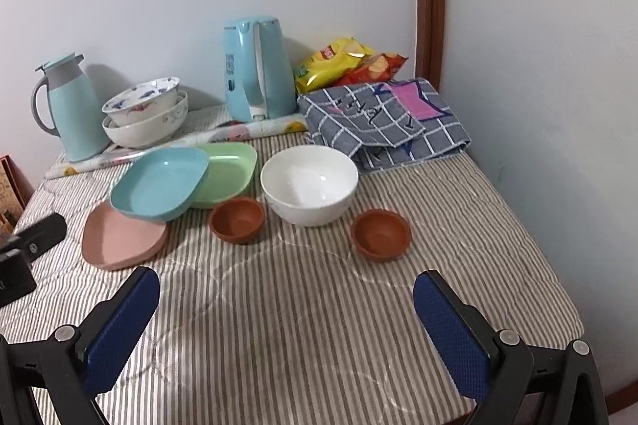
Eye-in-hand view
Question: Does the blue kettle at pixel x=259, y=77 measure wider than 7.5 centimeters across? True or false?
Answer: true

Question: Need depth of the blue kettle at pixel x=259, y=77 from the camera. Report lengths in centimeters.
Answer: 50.4

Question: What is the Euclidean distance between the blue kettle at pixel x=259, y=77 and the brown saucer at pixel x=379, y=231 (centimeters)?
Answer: 32.9

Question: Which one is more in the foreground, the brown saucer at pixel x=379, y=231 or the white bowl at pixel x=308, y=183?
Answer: brown saucer

